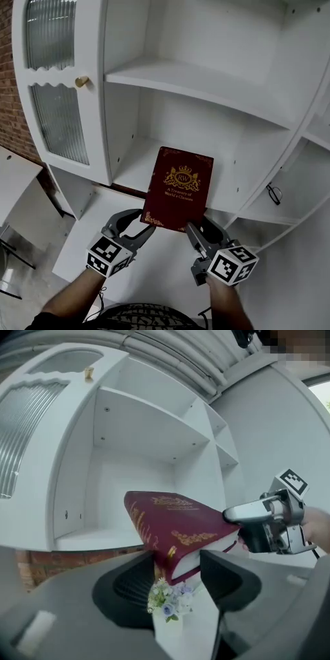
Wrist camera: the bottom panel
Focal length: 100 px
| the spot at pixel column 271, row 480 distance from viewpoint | 21 inches |
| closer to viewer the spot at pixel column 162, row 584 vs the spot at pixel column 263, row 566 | the spot at pixel column 263, row 566 |
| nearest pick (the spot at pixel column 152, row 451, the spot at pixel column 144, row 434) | the spot at pixel column 144, row 434 |
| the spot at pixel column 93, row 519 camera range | 12 inches |
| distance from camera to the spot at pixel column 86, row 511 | 12 inches |
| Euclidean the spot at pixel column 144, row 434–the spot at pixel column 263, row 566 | 16 inches |
